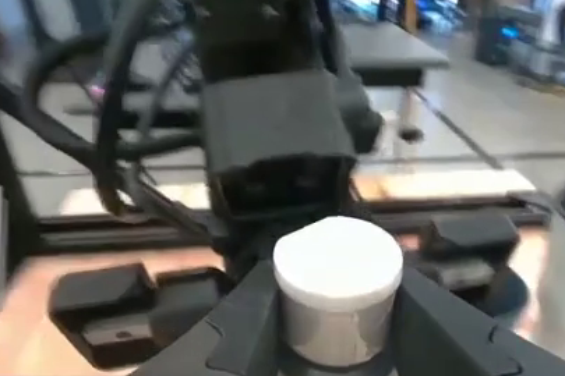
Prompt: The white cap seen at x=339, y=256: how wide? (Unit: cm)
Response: 2.2

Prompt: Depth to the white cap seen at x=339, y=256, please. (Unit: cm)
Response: 9.5

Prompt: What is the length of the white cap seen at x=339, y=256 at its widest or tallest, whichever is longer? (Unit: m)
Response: 0.033

